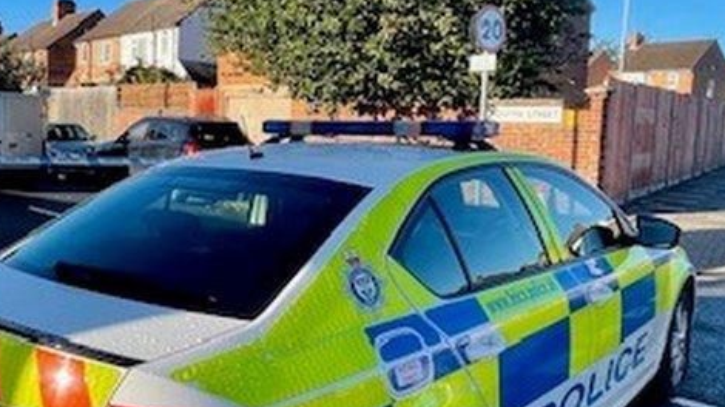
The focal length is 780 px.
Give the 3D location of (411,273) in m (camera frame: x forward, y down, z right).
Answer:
(2.58, 0.22, 0.14)

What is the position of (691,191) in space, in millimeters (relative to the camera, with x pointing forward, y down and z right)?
(17779, -309, 6654)

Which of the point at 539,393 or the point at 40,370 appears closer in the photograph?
the point at 40,370

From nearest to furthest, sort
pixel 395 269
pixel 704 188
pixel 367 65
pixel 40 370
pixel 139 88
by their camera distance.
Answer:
1. pixel 40 370
2. pixel 395 269
3. pixel 367 65
4. pixel 704 188
5. pixel 139 88

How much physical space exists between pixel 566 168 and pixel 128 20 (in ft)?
140

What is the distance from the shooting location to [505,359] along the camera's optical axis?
9.36ft

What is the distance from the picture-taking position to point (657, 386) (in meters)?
4.97

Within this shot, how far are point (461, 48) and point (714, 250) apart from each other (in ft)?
13.2

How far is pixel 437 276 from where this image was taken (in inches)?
106

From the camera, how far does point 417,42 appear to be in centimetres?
1148

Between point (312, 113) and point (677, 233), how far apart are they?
39.0ft

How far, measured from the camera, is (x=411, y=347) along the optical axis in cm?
238

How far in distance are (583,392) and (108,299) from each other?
86.8 inches

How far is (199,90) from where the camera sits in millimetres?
23069

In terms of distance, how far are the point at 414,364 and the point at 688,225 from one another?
11.3 meters

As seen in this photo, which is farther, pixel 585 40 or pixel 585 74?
pixel 585 74

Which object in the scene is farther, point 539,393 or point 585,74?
point 585,74

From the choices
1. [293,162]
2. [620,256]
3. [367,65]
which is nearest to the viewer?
[293,162]

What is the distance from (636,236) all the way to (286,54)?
28.3 feet

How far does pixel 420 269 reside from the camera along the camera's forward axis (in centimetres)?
263

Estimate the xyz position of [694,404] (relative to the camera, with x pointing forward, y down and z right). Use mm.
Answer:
(5078, 1149, 1874)

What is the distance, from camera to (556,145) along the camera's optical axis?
44.0ft

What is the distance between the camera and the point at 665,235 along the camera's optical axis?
14.8ft
